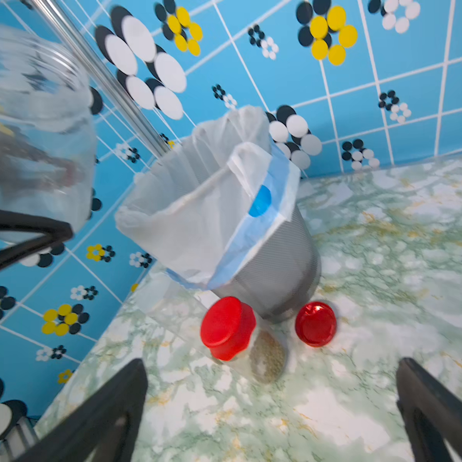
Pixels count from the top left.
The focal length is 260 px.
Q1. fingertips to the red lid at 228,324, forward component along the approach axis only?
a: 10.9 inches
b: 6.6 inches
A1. b

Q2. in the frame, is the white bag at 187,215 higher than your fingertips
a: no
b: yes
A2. b

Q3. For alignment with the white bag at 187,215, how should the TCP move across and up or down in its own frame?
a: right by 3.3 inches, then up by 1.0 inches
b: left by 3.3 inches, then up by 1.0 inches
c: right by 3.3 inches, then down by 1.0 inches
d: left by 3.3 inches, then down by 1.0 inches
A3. d

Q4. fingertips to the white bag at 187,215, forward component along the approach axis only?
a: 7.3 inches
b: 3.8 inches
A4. a

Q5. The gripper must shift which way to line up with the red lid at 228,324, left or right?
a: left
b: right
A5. a

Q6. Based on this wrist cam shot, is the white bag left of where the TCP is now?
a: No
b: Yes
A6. b

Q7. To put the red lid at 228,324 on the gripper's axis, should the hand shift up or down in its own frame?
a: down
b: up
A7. a

